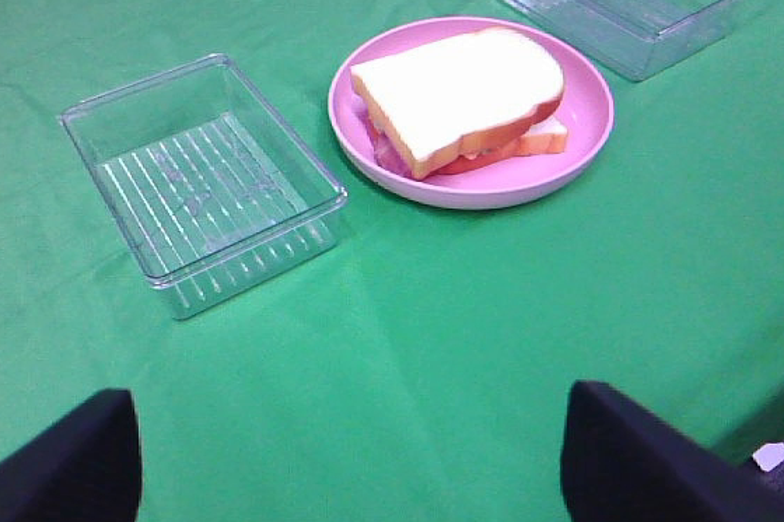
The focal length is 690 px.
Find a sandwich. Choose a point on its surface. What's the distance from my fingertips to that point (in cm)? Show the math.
Where the fingertips would meet: pixel (347, 433), depth ≈ 12.1 cm
Sandwich: pixel (462, 100), depth ≈ 49.1 cm
Forward = object depth - fingertip depth = 49.1 - 12.1 = 37.0 cm
Right of the fingertips ≈ 8.1 cm
Down from the fingertips ≈ -14.0 cm
Total distance = √(forward² + right² + down²) = √(37.0² + 8.1² + (-14.0)²) = 40.4 cm
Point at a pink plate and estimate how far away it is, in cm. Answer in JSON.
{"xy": [583, 121], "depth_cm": 52.5}
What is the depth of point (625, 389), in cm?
39.5
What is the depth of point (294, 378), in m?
0.406
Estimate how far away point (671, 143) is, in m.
0.525
